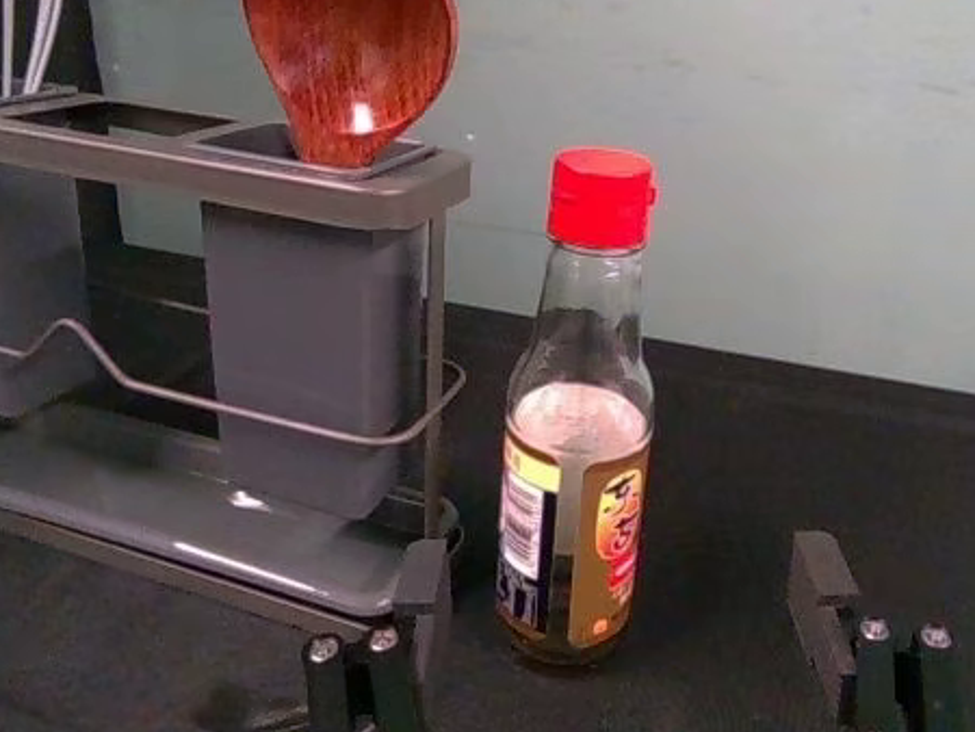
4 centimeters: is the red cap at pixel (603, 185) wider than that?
nope
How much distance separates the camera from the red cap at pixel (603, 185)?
0.222 meters
